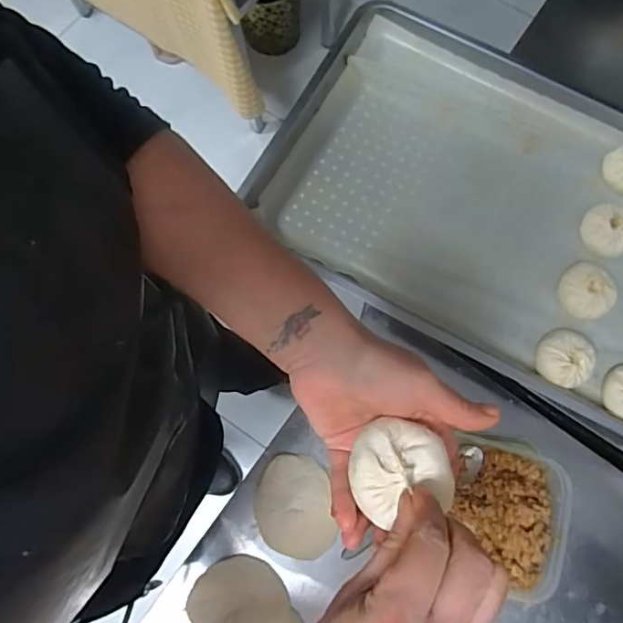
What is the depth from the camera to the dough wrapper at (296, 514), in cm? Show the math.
Edge pixels: (296, 454), (296, 560)
Physical size across the view ≈ 11.4 cm
Apparent size = 560 − 454 = 106 px
Focal length ≈ 520 px
Distance from the camera = focal length × physical size / apparent size = 520 × 11.4 / 106 = 55.9 cm
